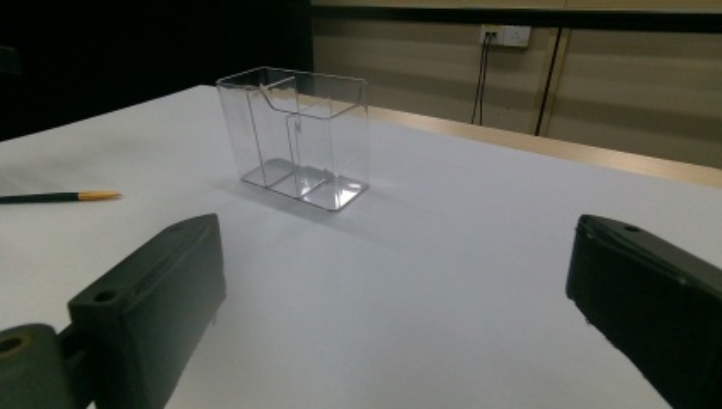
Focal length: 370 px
Q: please estimate depth for the spot at (264, 17)
A: 128.4 centimeters.
Q: please estimate depth for the spot at (479, 288)
A: 24.0 centimeters.
Q: How much farther from the viewer is the spot at (246, 218) than the spot at (630, 271)?
A: 25.2 centimeters.
Q: Depth to the spot at (637, 256), please.
A: 6.5 centimeters.
Q: What's the depth of the spot at (685, 123) in this frame?
A: 119.1 centimeters.
Q: distance the spot at (685, 123) and the spot at (264, 17)
A: 144.4 centimeters.
Q: Could you estimate how far the spot at (467, 159) is from the camera?
A: 39.8 centimeters.
Q: How far is the spot at (630, 271) to the spot at (246, 218)?
A: 29.2 centimeters.
